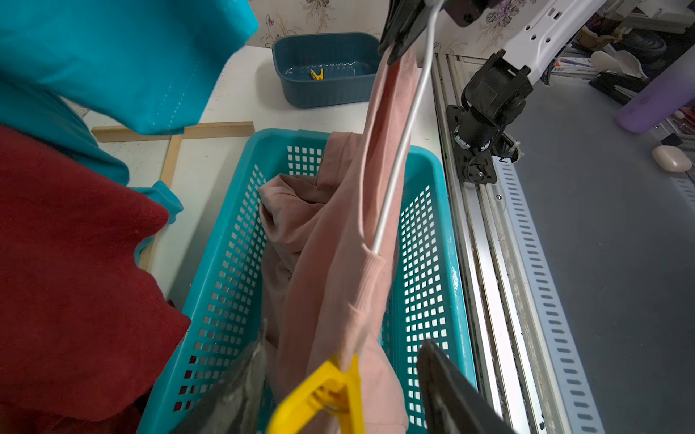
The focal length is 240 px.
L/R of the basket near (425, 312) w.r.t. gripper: right
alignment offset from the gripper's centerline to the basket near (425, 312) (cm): 9.4 to the right, 13.1 down
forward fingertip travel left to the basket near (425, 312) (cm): 13.8
